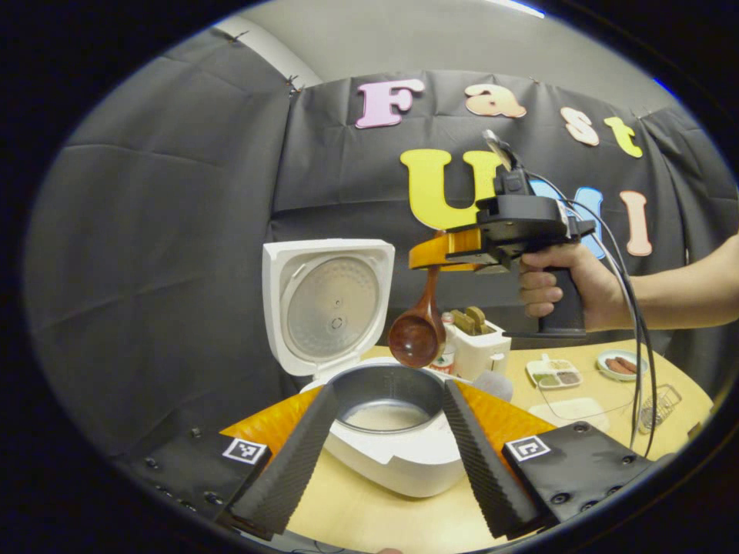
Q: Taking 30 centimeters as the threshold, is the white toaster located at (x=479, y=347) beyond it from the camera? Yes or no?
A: Yes.
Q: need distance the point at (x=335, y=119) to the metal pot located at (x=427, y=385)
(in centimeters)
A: 111.1 centimeters.
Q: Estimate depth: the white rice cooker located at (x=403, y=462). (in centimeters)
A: 19.5 centimeters.
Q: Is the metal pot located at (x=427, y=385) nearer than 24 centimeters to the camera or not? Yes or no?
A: No.
